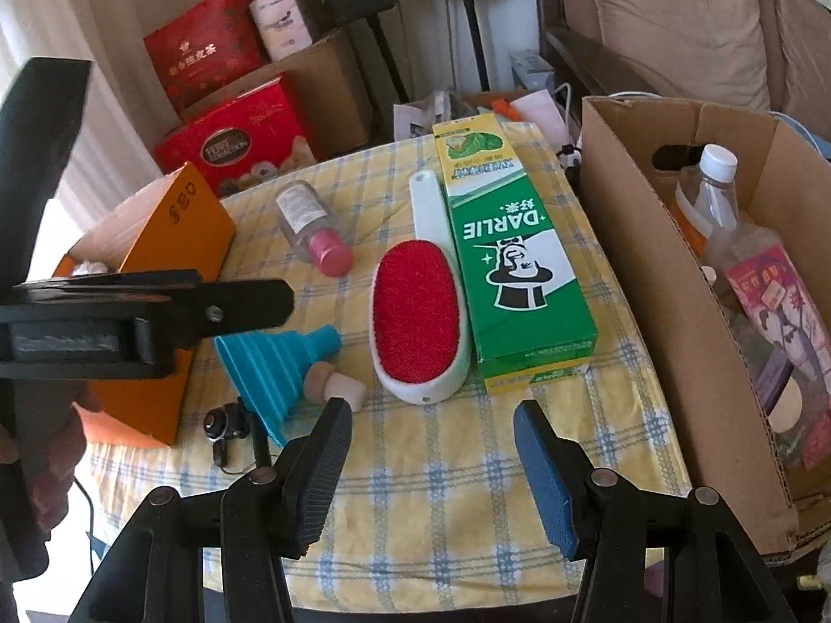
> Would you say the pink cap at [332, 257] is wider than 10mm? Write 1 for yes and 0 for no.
1
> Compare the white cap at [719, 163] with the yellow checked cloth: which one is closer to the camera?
yellow checked cloth
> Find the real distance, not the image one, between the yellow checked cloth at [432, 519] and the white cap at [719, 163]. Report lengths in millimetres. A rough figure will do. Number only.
292
